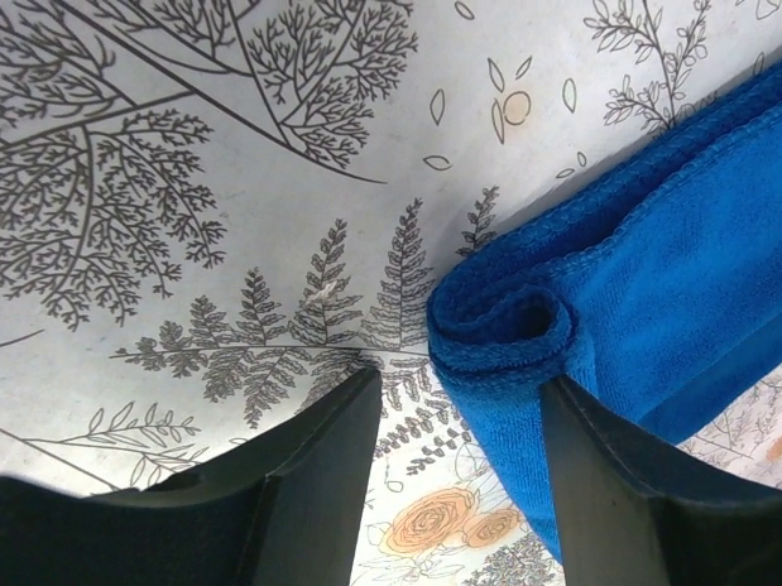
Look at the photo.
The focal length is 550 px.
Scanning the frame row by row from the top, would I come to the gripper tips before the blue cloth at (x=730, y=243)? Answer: no
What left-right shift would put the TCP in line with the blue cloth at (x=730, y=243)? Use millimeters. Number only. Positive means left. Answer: -85
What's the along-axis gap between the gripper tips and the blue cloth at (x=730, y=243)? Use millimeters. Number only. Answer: 43
